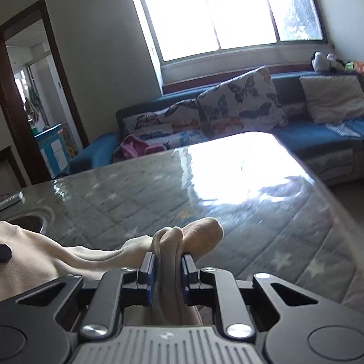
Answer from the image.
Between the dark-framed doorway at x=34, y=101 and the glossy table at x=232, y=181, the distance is 4.25 meters.
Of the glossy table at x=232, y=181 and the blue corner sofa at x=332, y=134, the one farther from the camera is the blue corner sofa.
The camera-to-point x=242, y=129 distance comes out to 1.71 meters.
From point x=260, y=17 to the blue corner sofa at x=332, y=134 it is 1.86 meters.
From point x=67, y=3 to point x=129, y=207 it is 2.26 meters.
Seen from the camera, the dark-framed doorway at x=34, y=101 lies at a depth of 3.48 meters.
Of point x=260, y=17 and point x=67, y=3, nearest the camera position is point x=67, y=3.
